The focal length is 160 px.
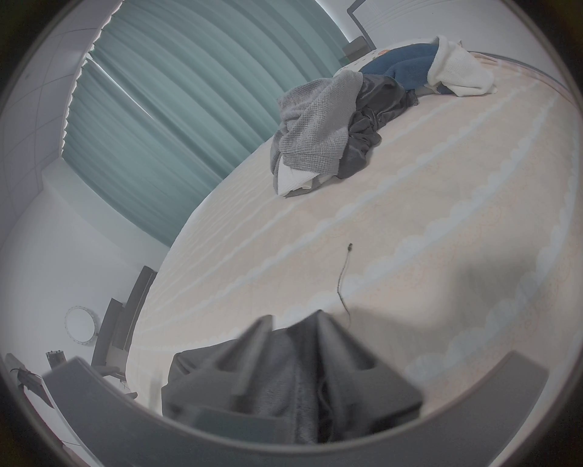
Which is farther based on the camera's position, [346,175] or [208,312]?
[208,312]

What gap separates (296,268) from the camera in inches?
6.58

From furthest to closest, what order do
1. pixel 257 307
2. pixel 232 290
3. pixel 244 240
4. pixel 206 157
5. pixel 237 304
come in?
1. pixel 206 157
2. pixel 244 240
3. pixel 232 290
4. pixel 237 304
5. pixel 257 307

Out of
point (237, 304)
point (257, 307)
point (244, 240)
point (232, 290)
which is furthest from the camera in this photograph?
point (244, 240)

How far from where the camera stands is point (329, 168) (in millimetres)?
184

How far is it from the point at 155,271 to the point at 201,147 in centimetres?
190.6

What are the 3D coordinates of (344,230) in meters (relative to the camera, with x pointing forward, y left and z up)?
(0.155, -0.054, 0.003)

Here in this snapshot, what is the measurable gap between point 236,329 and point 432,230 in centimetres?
22.3

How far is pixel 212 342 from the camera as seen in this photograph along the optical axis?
0.587 ft

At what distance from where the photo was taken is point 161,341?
29.4 centimetres

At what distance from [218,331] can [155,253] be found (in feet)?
8.72

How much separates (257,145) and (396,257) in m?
1.50

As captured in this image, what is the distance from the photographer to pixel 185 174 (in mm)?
1409

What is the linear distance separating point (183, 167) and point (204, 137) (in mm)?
416

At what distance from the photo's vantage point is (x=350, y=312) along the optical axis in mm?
107

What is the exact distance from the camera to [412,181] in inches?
5.17

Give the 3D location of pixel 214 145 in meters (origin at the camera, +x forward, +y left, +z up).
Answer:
(1.258, 0.716, 0.820)

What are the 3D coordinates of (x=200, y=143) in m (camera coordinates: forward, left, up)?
(1.226, 0.852, 0.841)

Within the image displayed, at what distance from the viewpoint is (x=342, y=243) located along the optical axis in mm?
149

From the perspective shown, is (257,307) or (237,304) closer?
(257,307)

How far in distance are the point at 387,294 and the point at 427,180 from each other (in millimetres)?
117

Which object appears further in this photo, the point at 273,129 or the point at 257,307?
the point at 273,129

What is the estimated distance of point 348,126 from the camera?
19.8 centimetres
